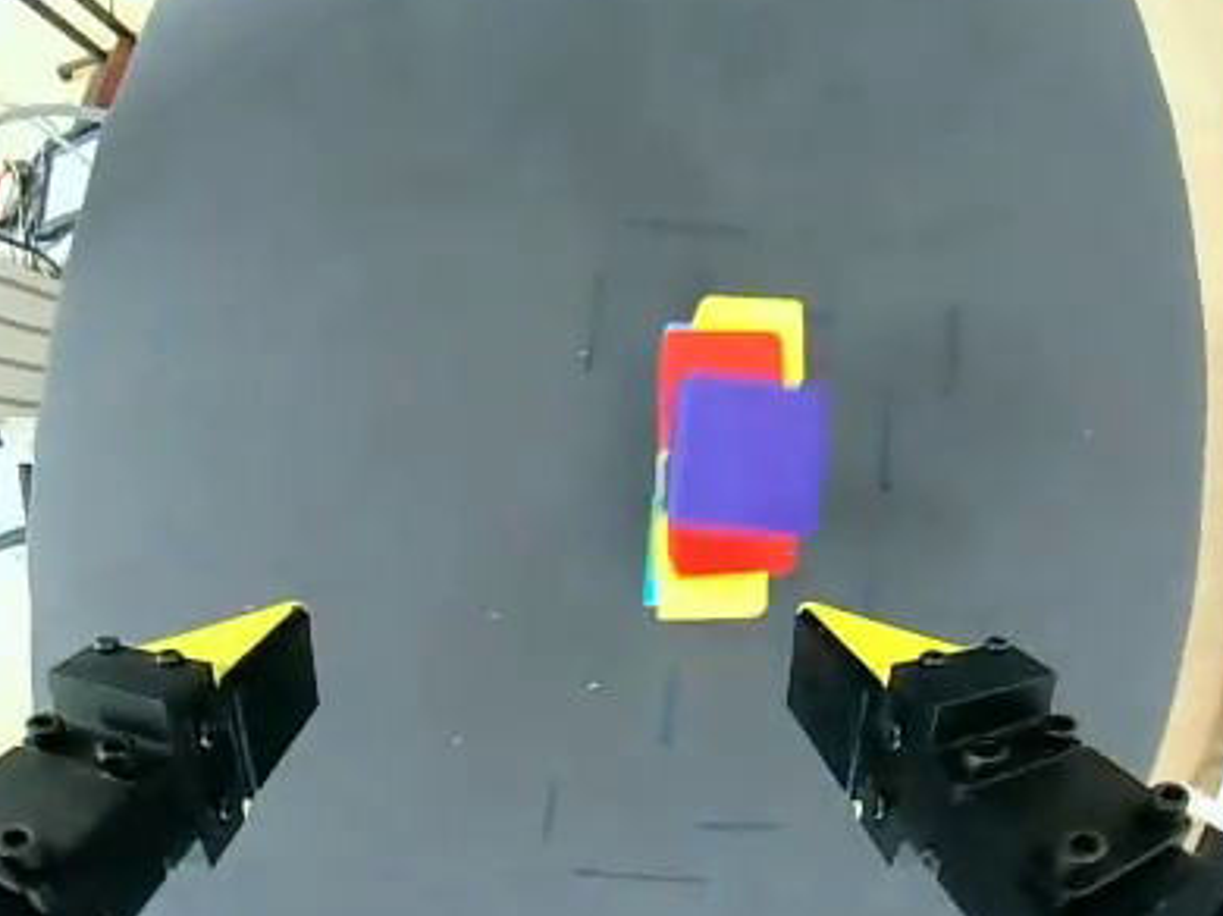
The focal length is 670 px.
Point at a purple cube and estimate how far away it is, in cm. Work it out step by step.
Position in the image: (747, 468)
Edge pixels: (741, 527), (754, 383)
Size in the image = √((754 − 741)² + (527 − 383)²) = 145 px
Real size ≈ 3.3 cm
Depth = focal length × real size ÷ size in the image = 670 × 3.3 ÷ 145 = 15.2 cm
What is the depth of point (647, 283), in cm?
28.1
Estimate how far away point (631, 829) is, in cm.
25.0
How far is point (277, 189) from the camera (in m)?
0.31
